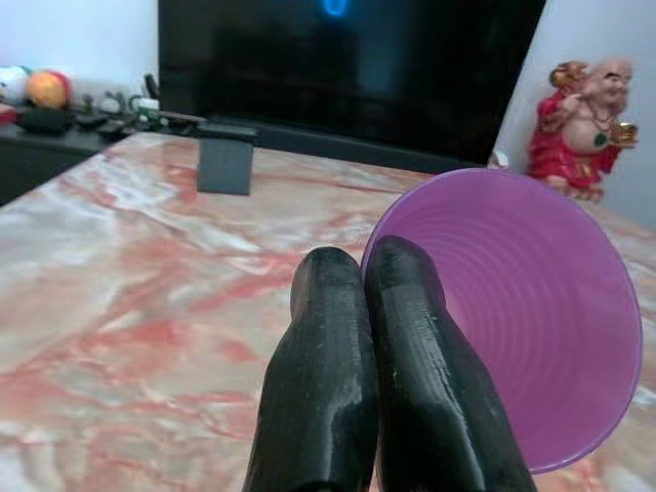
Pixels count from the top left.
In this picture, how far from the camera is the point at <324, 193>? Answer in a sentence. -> The point at <324, 193> lies at roughly 59.4 cm from the camera.
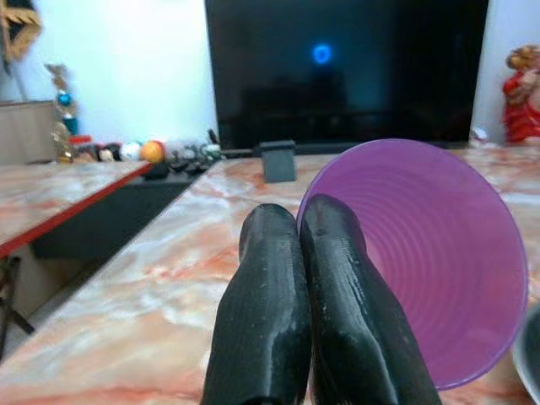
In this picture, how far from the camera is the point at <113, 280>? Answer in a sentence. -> The point at <113, 280> lies at roughly 39.1 cm from the camera.
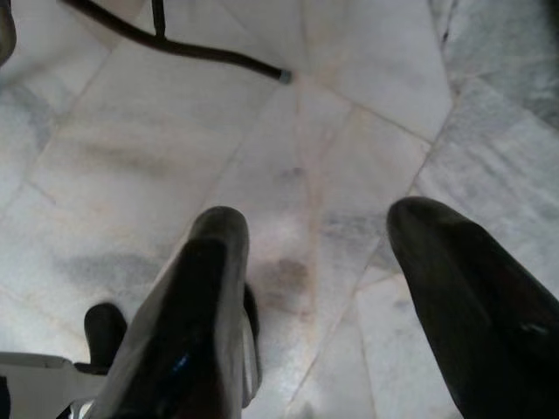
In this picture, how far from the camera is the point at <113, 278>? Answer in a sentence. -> The point at <113, 278> lies at roughly 63.8 cm from the camera.
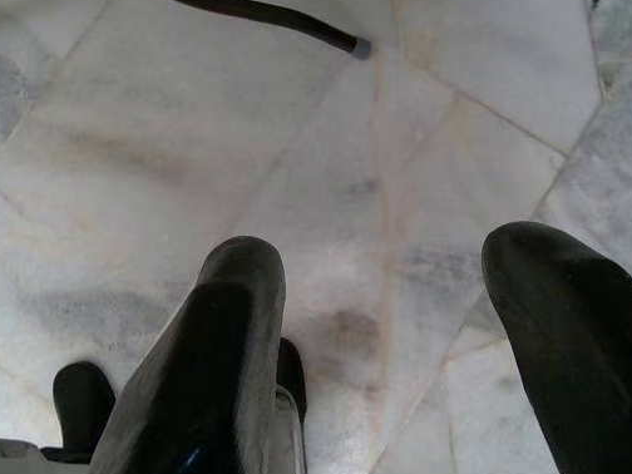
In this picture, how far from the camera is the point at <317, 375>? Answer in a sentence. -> The point at <317, 375> lies at roughly 63.8 cm from the camera.
